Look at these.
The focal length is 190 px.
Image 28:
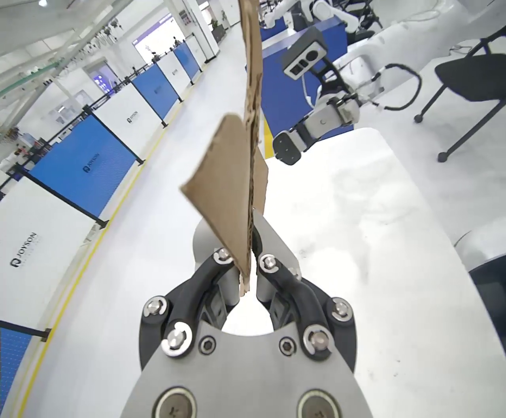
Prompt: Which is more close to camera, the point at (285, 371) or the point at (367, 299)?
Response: the point at (285, 371)

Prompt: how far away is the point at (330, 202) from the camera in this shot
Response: roughly 0.5 m

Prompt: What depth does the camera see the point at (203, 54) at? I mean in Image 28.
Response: roughly 6.4 m

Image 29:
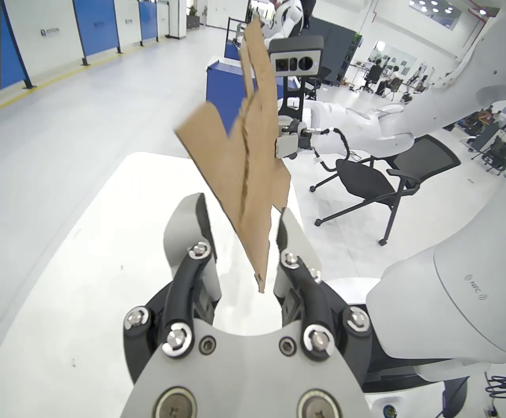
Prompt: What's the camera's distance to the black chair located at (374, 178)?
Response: roughly 1.4 m

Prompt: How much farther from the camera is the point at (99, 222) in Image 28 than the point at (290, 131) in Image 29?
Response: 2.2 m

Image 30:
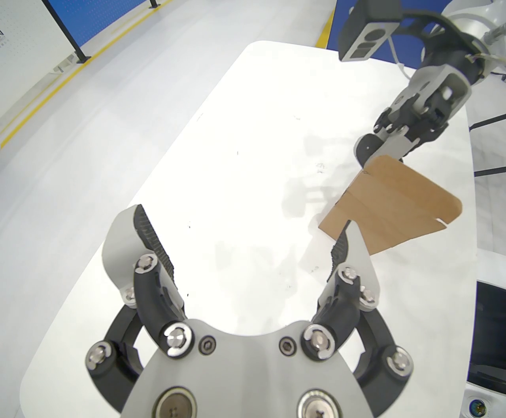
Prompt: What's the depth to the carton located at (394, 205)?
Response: roughly 0.2 m

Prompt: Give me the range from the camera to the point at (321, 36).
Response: roughly 1.8 m

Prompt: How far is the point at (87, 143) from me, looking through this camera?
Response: roughly 1.4 m

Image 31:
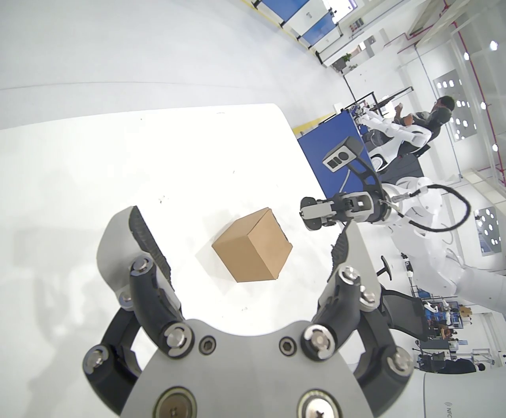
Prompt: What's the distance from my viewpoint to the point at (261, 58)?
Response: roughly 2.6 m

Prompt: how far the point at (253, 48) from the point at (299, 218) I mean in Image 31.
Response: roughly 3.0 m

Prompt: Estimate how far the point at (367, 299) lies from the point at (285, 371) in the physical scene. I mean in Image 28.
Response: roughly 0.4 m

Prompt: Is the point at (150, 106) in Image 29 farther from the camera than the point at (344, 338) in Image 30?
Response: yep

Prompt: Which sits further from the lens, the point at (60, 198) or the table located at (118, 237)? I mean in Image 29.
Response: the point at (60, 198)

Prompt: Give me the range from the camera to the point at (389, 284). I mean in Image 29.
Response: roughly 0.4 m

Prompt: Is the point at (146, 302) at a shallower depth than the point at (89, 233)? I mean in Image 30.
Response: yep

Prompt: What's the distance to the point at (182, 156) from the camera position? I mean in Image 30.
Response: roughly 0.4 m

